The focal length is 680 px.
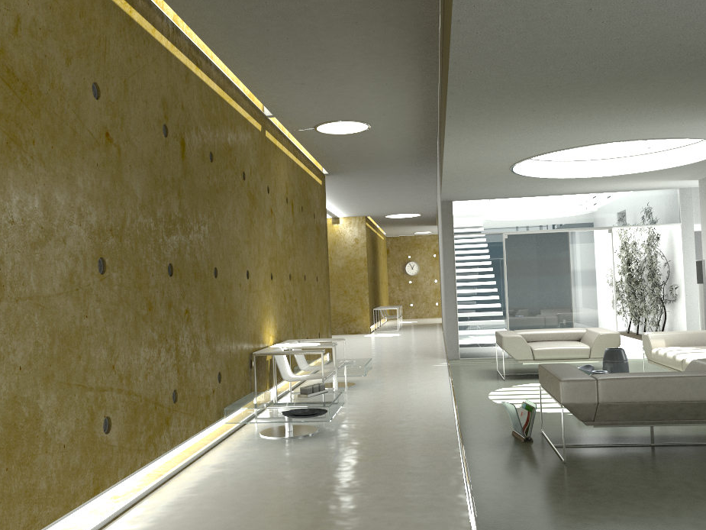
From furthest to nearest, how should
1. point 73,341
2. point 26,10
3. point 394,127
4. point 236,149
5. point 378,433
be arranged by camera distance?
1. point 394,127
2. point 236,149
3. point 378,433
4. point 73,341
5. point 26,10

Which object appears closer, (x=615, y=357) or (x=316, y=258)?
(x=615, y=357)

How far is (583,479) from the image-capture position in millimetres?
4228

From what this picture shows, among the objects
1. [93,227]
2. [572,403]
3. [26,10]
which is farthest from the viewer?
[572,403]

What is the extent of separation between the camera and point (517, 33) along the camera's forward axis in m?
3.94

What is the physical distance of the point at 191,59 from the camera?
5.50 m

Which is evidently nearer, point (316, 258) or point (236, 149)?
point (236, 149)

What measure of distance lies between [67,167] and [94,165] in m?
0.29

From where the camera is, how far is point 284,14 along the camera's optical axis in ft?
16.4

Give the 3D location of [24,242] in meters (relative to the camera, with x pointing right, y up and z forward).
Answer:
(-1.52, 0.10, 3.14)

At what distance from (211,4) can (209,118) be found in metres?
1.25

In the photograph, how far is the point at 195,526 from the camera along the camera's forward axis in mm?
3683

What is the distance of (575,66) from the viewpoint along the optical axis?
4.58 meters

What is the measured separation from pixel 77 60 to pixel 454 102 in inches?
112

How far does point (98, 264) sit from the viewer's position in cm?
388

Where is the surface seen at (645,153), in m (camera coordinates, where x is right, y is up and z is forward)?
(3.99, 1.51, 9.23)

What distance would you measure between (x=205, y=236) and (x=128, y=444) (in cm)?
205

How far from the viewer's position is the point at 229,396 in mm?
6038

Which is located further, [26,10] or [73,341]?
[73,341]

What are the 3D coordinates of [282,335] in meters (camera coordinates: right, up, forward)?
(-0.86, -0.86, 8.19)

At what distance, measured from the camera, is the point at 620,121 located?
627cm

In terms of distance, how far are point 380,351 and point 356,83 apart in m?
7.57

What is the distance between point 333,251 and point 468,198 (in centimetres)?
805
